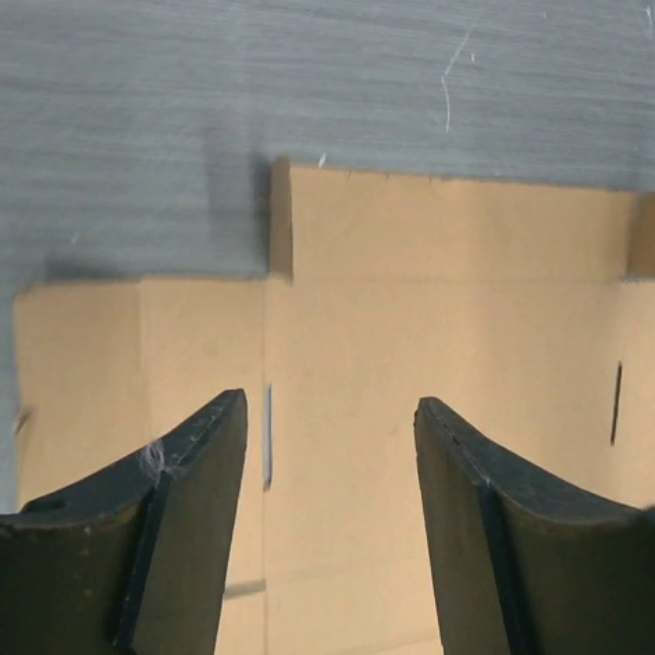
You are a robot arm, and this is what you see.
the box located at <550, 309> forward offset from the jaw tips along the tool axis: 16 cm.
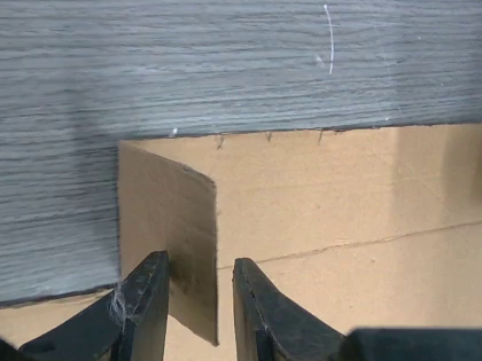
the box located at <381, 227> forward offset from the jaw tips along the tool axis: 6 cm.
